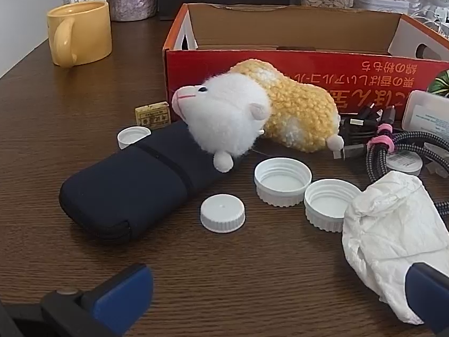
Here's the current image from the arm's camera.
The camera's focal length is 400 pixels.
Operator: Poking the white tissue so it moves away from the image's vertical centre line: right or left side?
Robot: left
Operator: If the left and right halves of the photo were swapped, would the white tissue end up in the right half?
Robot: no
Operator: Drawing a vertical line through the dark pouch, how many of the plush sheep and the dark pouch lie strictly to its right in the picture: one or none?
Robot: one
